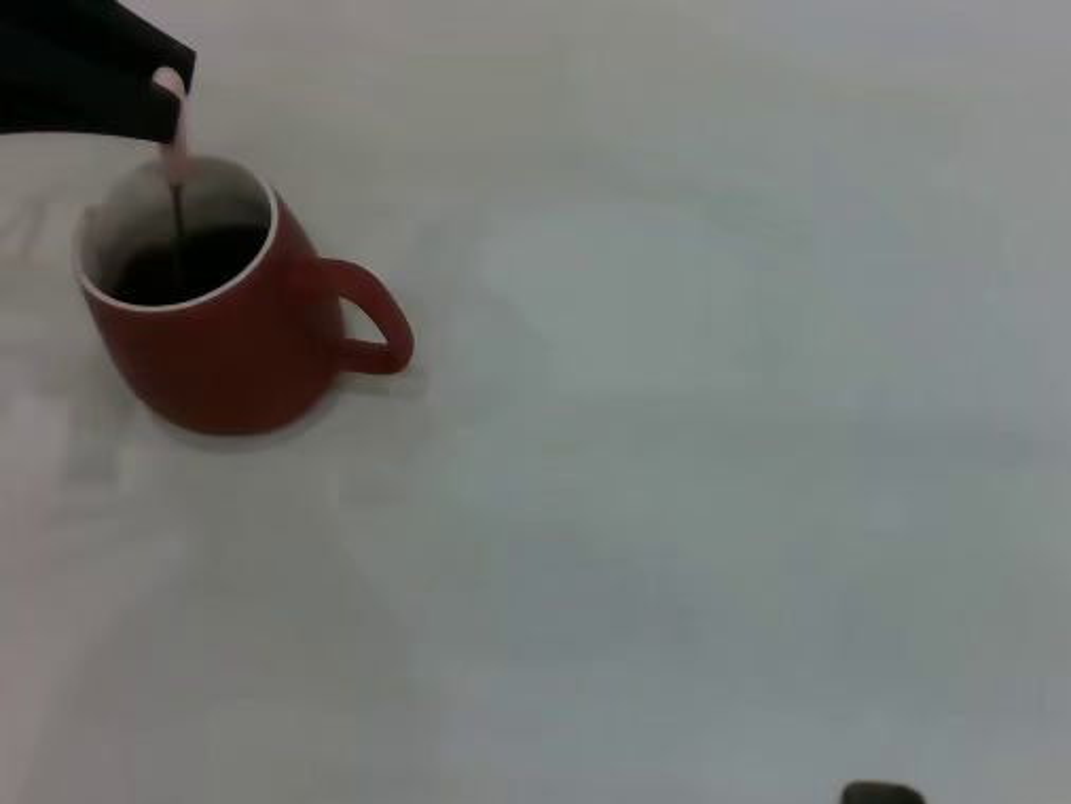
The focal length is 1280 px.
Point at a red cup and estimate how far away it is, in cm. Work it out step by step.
Pixel: (242, 358)
Edges: (108, 349), (313, 247)
Span in pixels = √((313 − 108)² + (349 − 247)²) = 229 px
Actual span ≈ 9.0 cm
Distance from the camera = focal length × actual span / span in pixels = 1280 × 9.0 / 229 = 50.3 cm
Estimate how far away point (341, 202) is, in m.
0.632
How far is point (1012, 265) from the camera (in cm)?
60.9
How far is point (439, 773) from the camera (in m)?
0.493
